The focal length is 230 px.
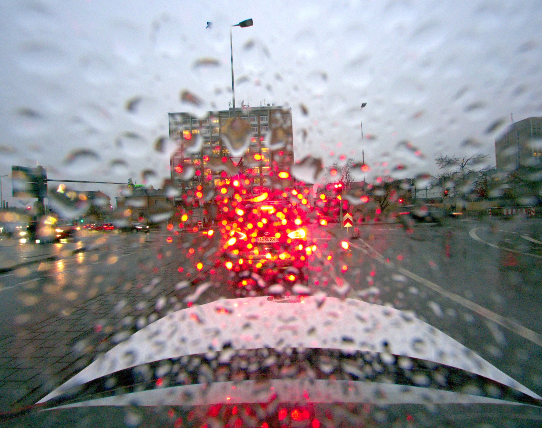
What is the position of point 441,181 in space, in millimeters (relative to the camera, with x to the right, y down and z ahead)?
(18215, -3436, 23055)

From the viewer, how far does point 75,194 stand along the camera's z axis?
222ft

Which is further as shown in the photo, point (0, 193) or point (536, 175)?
point (0, 193)

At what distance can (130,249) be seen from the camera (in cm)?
5510

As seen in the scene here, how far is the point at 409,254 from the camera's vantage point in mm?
7379

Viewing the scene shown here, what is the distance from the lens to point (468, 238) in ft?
33.2

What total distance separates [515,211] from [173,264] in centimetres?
3021

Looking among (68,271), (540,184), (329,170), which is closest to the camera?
(68,271)

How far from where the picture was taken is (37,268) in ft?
26.6

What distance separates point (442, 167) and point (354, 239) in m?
45.8

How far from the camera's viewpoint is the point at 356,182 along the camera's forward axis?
14.9 meters

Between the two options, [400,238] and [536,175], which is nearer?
[400,238]

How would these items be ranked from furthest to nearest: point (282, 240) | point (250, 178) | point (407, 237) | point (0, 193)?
point (0, 193), point (250, 178), point (407, 237), point (282, 240)

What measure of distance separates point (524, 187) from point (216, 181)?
75.1 metres

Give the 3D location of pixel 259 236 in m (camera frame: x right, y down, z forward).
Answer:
(-0.24, 0.47, 4.87)

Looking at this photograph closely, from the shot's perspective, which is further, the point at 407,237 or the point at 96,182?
the point at 96,182

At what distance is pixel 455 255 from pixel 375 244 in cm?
484

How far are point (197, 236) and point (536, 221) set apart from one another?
35880 millimetres

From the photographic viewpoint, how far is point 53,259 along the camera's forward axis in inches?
404

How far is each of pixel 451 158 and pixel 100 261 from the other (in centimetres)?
5463

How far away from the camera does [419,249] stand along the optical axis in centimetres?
812

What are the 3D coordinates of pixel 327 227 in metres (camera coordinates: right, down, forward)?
(3.22, 0.75, 12.50)

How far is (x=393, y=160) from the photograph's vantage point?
11.2 m
